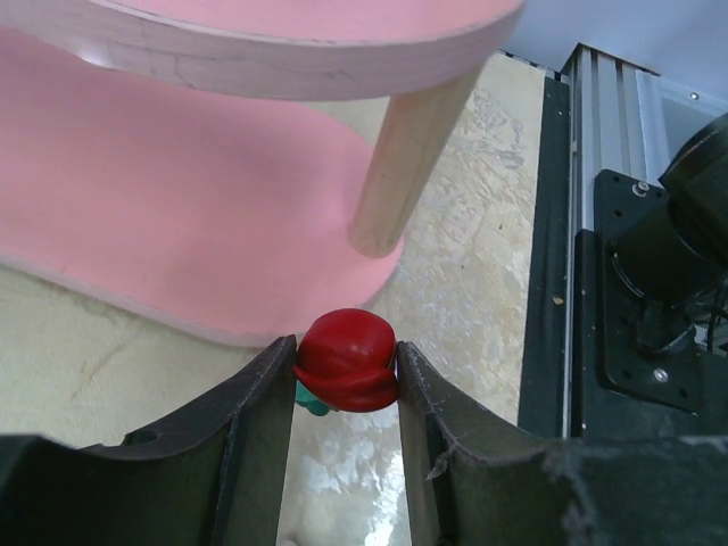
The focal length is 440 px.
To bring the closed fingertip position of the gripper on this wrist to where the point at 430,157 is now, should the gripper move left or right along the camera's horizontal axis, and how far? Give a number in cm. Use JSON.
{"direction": "right", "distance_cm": 3.4}

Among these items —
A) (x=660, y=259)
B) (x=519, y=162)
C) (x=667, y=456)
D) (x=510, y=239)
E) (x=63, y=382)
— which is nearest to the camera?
(x=667, y=456)

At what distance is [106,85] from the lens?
286 millimetres

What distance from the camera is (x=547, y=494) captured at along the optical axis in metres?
0.03

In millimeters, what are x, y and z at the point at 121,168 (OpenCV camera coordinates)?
(-147, -63, 259)

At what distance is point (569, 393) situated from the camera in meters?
0.29

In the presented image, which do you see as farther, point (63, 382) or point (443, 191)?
point (443, 191)

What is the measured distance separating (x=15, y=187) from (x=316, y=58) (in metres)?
0.23

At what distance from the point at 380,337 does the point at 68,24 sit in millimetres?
109

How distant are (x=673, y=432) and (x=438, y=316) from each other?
0.16 metres

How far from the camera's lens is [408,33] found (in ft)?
0.33

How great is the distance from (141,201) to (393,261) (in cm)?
14.9

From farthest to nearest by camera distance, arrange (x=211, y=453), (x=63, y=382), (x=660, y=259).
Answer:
(x=660, y=259)
(x=63, y=382)
(x=211, y=453)

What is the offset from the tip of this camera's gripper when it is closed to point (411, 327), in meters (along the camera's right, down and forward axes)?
(0.033, 0.007, 0.133)

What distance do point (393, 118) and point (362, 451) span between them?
6.66 inches

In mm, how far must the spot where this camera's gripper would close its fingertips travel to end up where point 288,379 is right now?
27

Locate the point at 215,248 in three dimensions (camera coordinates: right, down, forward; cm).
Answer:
(-8.7, -1.6, 24.7)

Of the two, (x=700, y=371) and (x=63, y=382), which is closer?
(x=63, y=382)

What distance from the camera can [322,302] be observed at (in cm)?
24.5

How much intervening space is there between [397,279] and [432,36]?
0.20m

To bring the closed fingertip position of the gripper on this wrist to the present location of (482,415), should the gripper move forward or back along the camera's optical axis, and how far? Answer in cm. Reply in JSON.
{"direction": "back", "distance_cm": 6.3}

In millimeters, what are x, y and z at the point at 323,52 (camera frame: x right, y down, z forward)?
(-10, -47, 93)

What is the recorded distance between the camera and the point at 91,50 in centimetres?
9.1

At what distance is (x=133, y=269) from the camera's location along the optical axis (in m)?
0.23

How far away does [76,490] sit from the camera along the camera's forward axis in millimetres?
41

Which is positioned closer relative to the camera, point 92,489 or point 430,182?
point 92,489

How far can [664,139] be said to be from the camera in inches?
17.07
